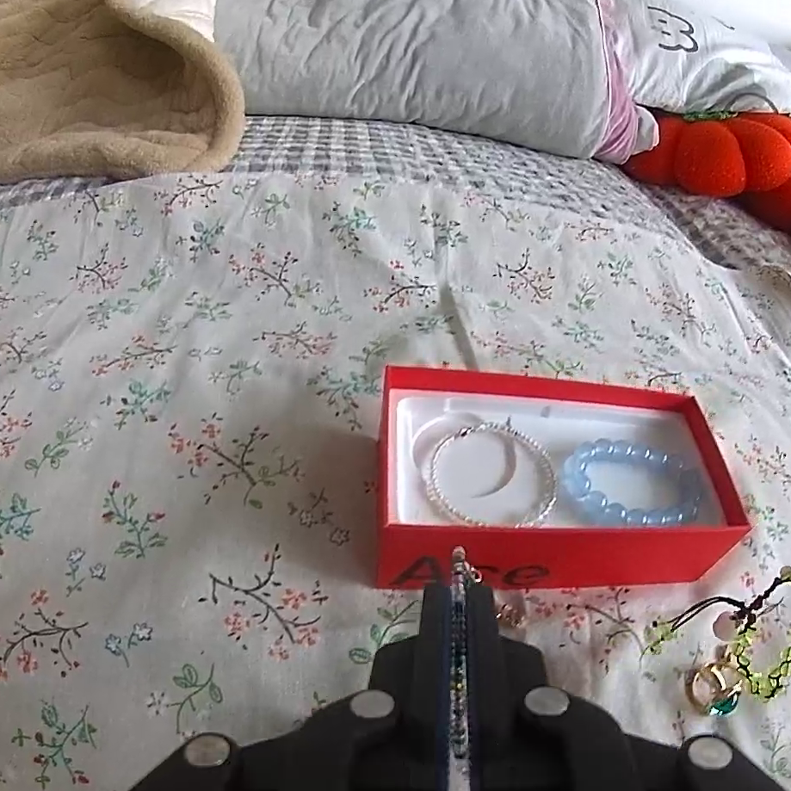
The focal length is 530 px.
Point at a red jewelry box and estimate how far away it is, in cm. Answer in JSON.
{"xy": [413, 552], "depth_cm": 21.4}
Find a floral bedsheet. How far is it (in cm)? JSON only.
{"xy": [101, 455], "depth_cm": 24.4}
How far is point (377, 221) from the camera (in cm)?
41.2
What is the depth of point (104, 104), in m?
0.430
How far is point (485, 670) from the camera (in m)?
0.087
